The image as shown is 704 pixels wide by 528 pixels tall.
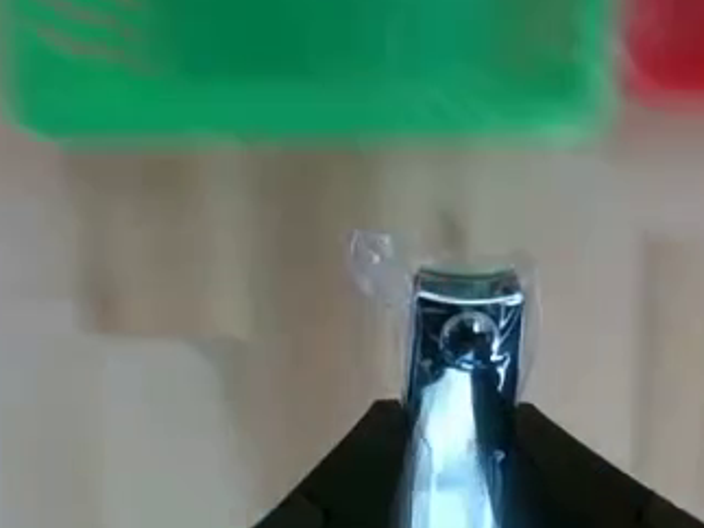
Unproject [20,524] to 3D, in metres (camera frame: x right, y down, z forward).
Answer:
(-0.098, 0.078, 0.210)

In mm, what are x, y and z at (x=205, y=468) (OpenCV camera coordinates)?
(-42, 60, 205)

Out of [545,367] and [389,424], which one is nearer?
[389,424]

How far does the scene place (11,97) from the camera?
13.4 cm

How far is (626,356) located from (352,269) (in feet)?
0.267

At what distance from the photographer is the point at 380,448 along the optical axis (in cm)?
8.5

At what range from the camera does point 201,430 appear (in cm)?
20.4

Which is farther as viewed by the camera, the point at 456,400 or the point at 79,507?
the point at 79,507

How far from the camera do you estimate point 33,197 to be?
196 mm

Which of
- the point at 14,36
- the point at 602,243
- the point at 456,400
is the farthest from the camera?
the point at 602,243

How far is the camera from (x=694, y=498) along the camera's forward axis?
201 millimetres

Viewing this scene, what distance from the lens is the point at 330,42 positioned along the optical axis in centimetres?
18.5

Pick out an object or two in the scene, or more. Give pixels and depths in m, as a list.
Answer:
- silvery nail clipper (456, 463): 0.093 m

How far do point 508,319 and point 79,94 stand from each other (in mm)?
95

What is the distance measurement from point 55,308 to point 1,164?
0.134ft

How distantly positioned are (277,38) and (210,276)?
65 mm

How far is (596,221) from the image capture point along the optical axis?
0.626ft

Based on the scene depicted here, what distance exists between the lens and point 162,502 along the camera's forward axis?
0.207 metres
